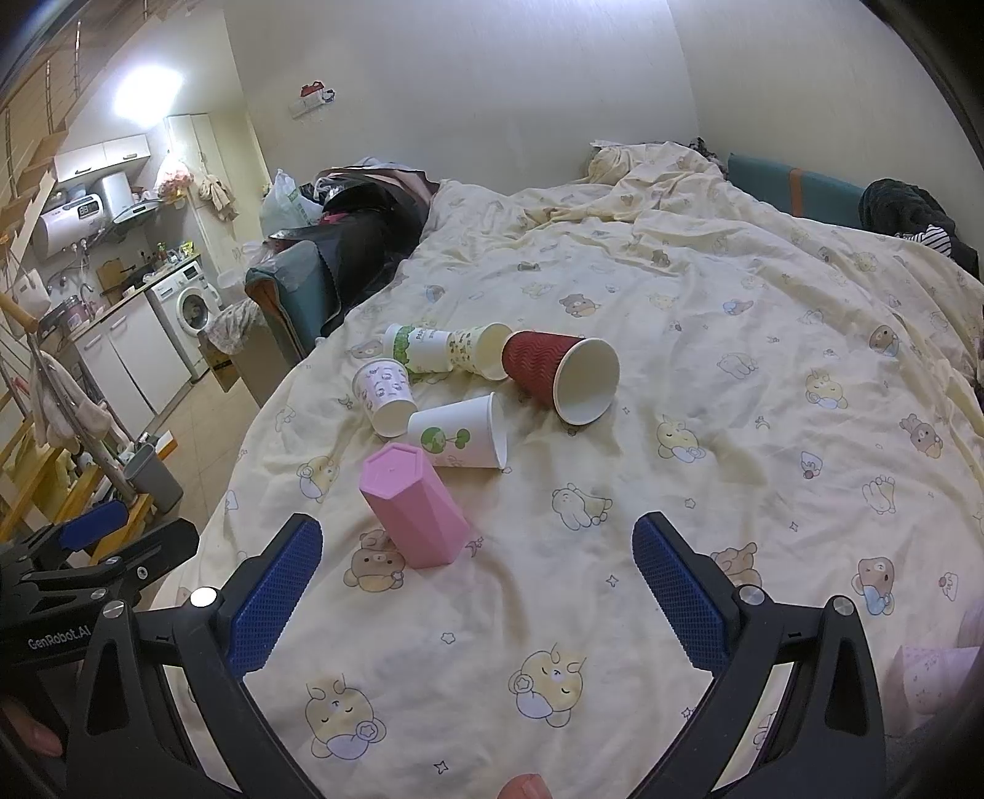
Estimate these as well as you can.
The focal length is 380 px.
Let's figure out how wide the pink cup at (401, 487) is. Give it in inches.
roughly 2.1 inches

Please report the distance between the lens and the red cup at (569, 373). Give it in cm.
About 35.1 centimetres.

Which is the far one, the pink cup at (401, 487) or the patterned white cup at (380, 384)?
The patterned white cup, I'd say.

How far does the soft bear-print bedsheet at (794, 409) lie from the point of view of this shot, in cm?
Estimated at 28.9 centimetres.

